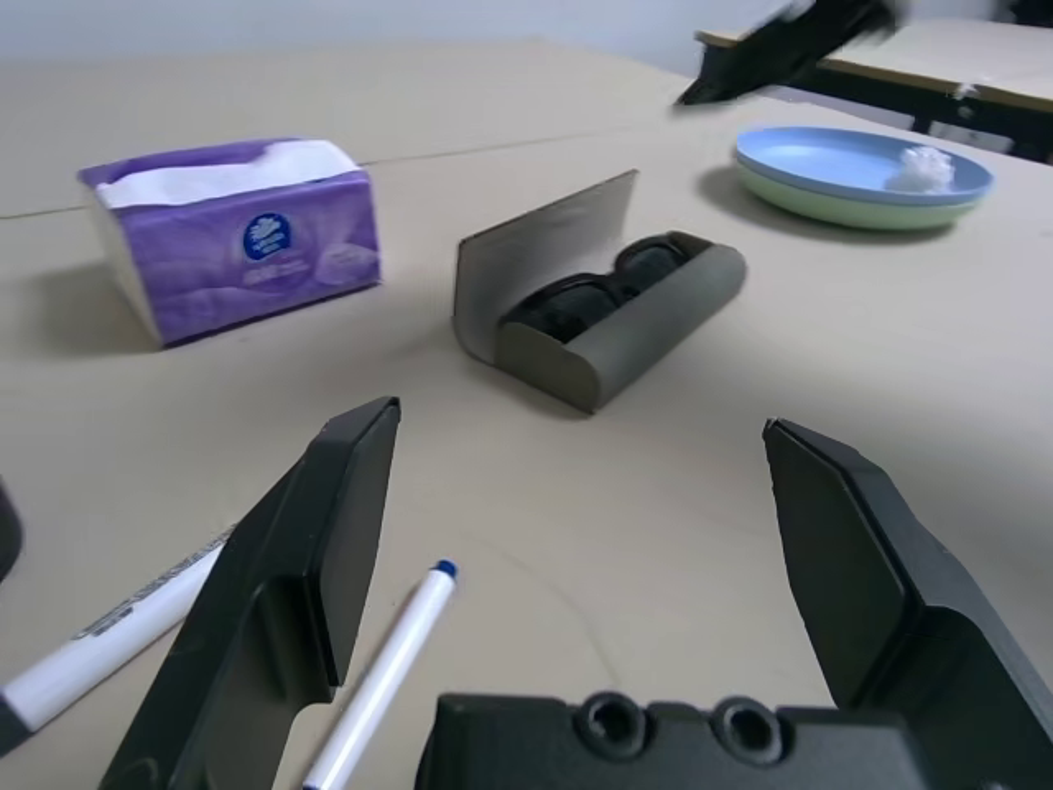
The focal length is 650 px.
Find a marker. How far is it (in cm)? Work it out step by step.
Pixel: (53, 683)
Edges: (99, 621), (129, 661)
Size in the image = sqrt((129 - 99)**2 + (661 - 621)**2) = 50 px
Physical size ~ 1.4 cm
Depth = focal length * physical size / size in the image = 650 * 1.4 / 50 = 18.2 cm
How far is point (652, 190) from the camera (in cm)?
51.7
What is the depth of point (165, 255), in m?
0.290
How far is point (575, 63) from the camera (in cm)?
91.3
